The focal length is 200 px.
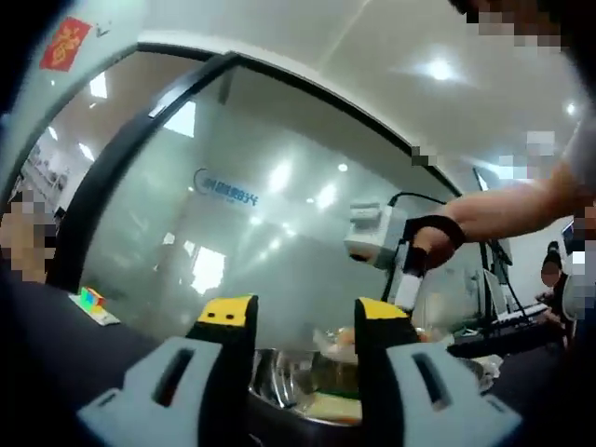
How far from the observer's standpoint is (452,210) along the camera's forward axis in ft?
0.644

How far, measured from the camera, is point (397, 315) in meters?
0.081

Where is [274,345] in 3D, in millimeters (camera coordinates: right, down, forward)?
(-76, 331, 440)

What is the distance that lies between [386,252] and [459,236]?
0.101m

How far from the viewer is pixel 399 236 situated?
0.215m

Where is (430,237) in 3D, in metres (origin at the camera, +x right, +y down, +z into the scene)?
(0.146, 0.020, 0.193)

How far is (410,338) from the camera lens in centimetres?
6.3

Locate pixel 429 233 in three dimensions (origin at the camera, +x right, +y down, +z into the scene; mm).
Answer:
(146, 15, 195)

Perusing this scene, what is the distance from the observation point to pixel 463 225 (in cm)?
18.0

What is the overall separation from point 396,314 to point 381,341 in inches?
0.92

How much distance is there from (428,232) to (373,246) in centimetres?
6.9

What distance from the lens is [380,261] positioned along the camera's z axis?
0.231m

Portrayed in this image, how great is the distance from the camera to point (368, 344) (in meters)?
0.067

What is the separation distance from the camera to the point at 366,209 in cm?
22.8

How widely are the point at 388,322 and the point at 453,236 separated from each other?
0.605ft

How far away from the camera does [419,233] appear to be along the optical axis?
0.660 ft
